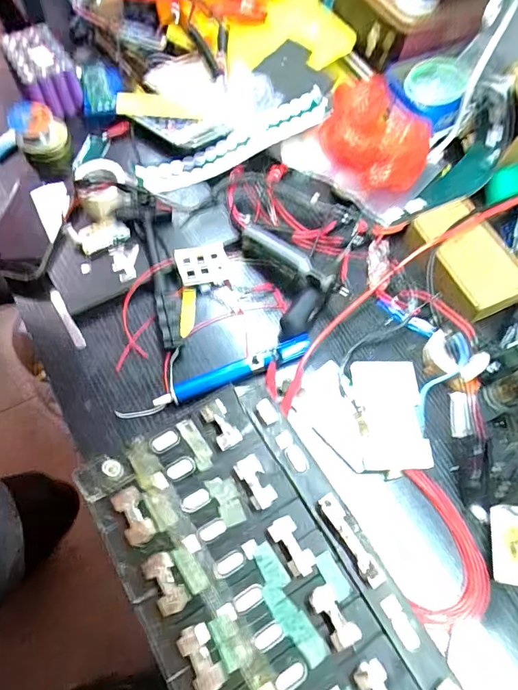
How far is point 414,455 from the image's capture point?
483mm

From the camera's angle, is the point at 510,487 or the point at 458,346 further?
the point at 458,346

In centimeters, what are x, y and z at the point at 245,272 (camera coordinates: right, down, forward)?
(-1.8, -9.7, 61.3)

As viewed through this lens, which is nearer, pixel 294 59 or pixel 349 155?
pixel 349 155

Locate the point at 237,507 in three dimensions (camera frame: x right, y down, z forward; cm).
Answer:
(-1.8, 13.4, 37.8)

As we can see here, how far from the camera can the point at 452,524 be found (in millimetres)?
469

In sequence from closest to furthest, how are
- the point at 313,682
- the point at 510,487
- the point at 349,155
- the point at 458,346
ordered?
1. the point at 313,682
2. the point at 510,487
3. the point at 458,346
4. the point at 349,155

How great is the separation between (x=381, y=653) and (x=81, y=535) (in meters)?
0.929

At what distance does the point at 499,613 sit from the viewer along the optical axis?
18.04 inches

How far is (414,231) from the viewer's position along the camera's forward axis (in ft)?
1.969

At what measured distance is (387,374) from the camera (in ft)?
1.723

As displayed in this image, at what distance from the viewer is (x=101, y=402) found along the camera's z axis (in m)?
0.511

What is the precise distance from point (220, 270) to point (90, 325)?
6.77 inches

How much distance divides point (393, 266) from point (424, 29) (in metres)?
0.381

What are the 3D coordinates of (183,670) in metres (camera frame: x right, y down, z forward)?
(-0.053, 0.230, 0.325)

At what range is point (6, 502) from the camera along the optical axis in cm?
61.0

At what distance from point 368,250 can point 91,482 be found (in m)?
0.440

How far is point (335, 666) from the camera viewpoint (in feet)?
1.091

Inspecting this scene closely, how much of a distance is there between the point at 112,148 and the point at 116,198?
0.135 metres

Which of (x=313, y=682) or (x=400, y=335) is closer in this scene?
(x=313, y=682)

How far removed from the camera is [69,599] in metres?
1.034

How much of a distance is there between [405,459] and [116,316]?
36.8 cm

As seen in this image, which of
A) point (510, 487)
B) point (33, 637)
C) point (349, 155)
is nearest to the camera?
point (510, 487)
